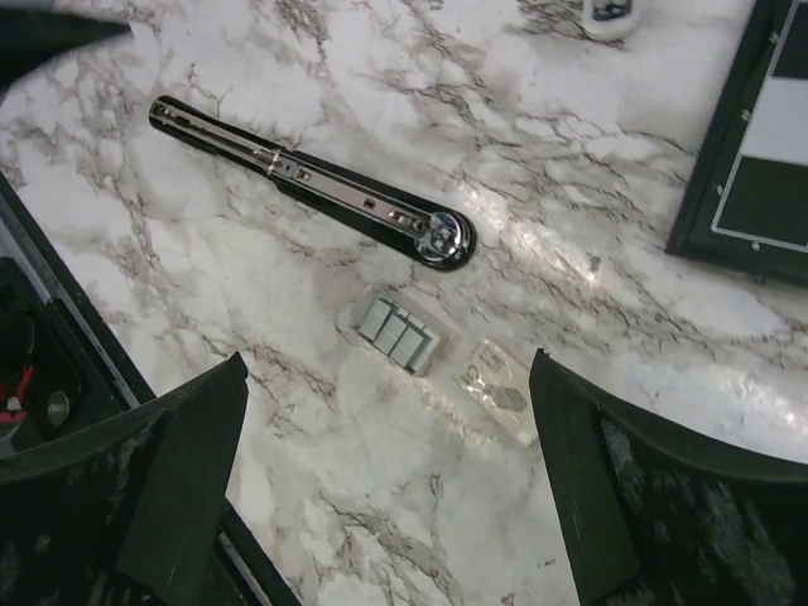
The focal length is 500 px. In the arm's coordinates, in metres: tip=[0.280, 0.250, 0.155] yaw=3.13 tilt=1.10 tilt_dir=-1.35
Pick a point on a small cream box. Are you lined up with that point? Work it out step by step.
Small cream box: at (495, 385)
Spot straight below the gripper: (493, 379)
Error right in the picture ≈ 0.001 m
Error up in the picture ≈ -0.003 m
Picture right, in the arm's axes = (cos(yaw), sin(yaw)) = (cos(3.13), sin(3.13)) = (-1.000, 0.012)
Picture up, in the arm's axes = (-sin(yaw), cos(yaw)) = (-0.012, -1.000)
Move = error right × picture right + error up × picture up = 0.001 × (-1.000, 0.012) + (-0.003) × (-0.012, -1.000) = (-0.001, 0.003) m
New position = tip + move = (0.280, 0.250) + (-0.001, 0.003) = (0.279, 0.253) m
Length of the move = √((-0.001)² + 0.003²) = 0.003 m
Lined up (within 0.02 m)? 0.003 < 0.02, so yes
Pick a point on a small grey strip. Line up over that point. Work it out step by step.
Small grey strip: at (399, 335)
Spot straight below the gripper: (493, 379)
Error right in the picture ≈ -0.055 m
Error up in the picture ≈ 0.026 m
Picture right, in the arm's axes = (cos(yaw), sin(yaw)) = (cos(3.13), sin(3.13)) = (-1.000, 0.012)
Picture up, in the arm's axes = (-sin(yaw), cos(yaw)) = (-0.012, -1.000)
Move = error right × picture right + error up × picture up = -0.055 × (-1.000, 0.012) + 0.026 × (-0.012, -1.000) = (0.055, -0.027) m
New position = tip + move = (0.280, 0.250) + (0.055, -0.027) = (0.335, 0.223) m
Length of the move = √(0.055² + (-0.027)²) = 0.061 m
Lined up before the move (within 0.02 m)? 0.061 ≥ 0.02, so no
